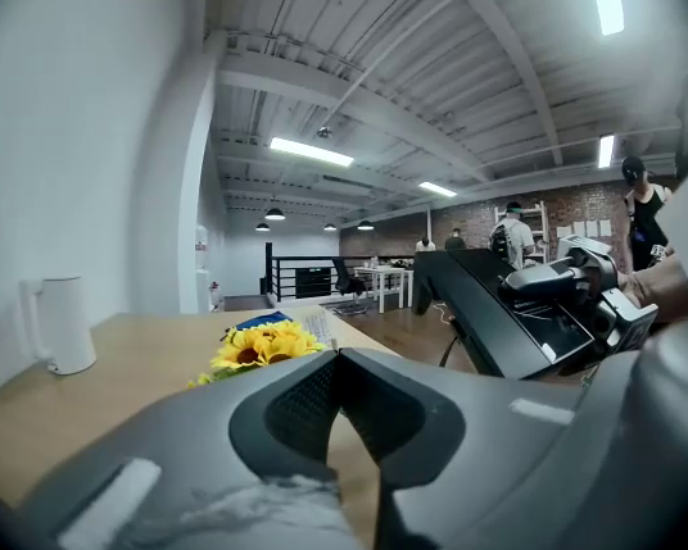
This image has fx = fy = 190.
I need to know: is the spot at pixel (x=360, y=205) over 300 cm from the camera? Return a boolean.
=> True
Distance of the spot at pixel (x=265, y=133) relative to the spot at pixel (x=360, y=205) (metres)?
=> 3.252 m.
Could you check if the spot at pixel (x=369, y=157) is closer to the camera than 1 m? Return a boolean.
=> False
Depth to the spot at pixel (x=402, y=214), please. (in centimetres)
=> 530.6 cm.
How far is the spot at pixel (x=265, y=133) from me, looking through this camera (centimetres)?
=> 241.8 cm.
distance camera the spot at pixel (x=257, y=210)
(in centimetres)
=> 495.2 cm.
